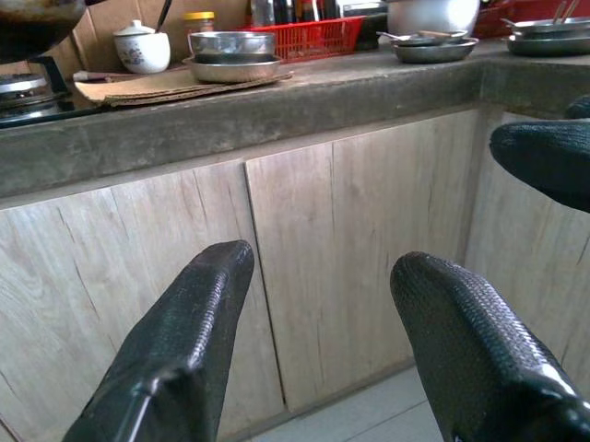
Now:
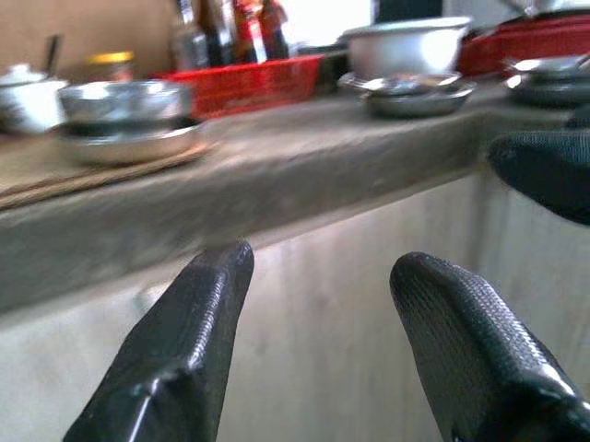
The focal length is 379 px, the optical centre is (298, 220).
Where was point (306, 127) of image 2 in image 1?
[350, 68]
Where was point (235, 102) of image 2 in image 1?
[296, 52]
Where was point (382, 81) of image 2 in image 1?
[409, 36]
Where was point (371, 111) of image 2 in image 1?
[399, 59]
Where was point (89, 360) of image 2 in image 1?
[209, 203]
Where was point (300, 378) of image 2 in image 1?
[336, 247]
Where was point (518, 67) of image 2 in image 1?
[516, 24]
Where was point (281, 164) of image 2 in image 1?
[333, 86]
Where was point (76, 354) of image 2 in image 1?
[203, 198]
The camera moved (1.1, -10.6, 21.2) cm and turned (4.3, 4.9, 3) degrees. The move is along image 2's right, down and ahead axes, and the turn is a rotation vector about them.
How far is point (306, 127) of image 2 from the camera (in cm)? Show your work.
Same point in image 1: (350, 68)
Lens distortion: small
Without the rotation = (350, 68) rotated by (-4.3, -4.9, -3) degrees = (309, 99)
Parallax in y = 99 - 127 = -28 px
Pixels from centre = 99 - 220 = -121 px
Depth = (focal length * move down - pixels from centre * move ahead) / parallax = (379 * (-10.6) - (-121) * 21.2) / (-28) = (-4017.4 - (-2565.2)) / (-28) = -1452.2 / (-28) = 51.9 cm
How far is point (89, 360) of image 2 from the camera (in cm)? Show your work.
Same point in image 1: (209, 203)
Lens distortion: small
Without the rotation = (209, 203) rotated by (-4.3, -4.9, -3) degrees = (174, 237)
Parallax in y = 237 - 360 = -123 px
Pixels from centre = 237 - 220 = 17 px
Depth = (focal length * move down - pixels from centre * move ahead) / parallax = (379 * (-10.6) - 17 * 21.2) / (-123) = (-4017.4 - 360.4) / (-123) = -4377.8 / (-123) = 35.6 cm
